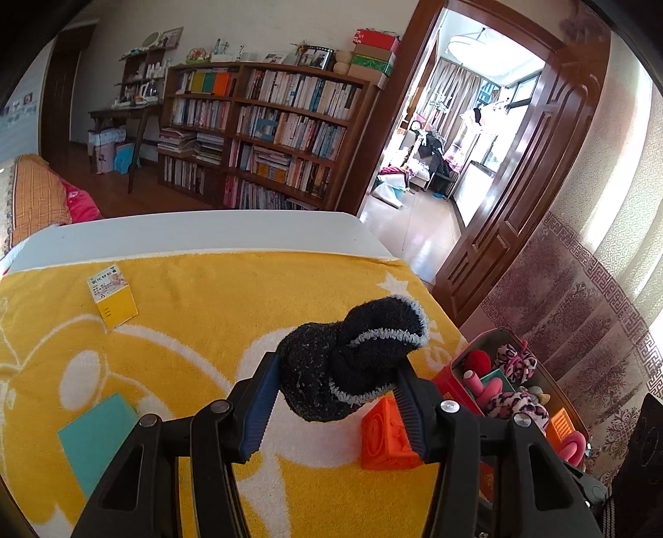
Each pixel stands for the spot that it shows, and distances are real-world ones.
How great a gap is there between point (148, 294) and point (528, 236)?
1.22 m

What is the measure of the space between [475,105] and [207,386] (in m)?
5.57

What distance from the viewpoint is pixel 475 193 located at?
3380 millimetres

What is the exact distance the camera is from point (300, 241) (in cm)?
43.6

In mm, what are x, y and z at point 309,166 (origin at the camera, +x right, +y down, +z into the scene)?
(-153, -745, 1388)

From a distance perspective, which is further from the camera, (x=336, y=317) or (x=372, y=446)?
(x=336, y=317)

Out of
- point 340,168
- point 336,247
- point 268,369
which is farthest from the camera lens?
point 340,168

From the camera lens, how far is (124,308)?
0.674 ft

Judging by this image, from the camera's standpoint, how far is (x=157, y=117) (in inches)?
56.08

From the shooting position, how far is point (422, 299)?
0.40 m

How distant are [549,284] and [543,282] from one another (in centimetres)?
2.5

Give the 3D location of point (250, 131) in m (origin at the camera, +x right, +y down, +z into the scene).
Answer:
(-0.550, -1.035, 1.345)

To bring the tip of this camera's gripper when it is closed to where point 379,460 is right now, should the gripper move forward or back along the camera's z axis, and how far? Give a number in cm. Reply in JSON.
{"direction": "forward", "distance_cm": 3.4}

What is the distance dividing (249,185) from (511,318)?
166.9cm

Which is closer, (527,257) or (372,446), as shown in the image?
(372,446)

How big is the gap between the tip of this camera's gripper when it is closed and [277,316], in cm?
17.5

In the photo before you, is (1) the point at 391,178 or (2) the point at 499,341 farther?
(1) the point at 391,178

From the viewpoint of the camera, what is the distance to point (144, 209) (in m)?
1.45

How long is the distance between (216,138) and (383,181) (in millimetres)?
2113

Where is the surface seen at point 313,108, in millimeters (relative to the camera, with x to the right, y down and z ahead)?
(-127, -1038, 1172)

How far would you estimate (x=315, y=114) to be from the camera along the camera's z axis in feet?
3.86

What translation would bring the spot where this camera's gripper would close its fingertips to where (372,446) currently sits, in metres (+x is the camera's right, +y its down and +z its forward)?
(0.031, 0.093, 0.050)

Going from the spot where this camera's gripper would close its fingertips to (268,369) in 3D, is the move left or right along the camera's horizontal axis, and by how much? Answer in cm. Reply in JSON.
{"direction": "left", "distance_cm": 2.8}

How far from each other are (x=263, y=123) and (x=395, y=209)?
6.494ft

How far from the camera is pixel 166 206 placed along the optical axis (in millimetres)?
1544

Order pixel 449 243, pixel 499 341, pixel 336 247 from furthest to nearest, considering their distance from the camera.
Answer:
pixel 449 243
pixel 336 247
pixel 499 341

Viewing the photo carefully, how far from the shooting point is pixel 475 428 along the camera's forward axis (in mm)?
61
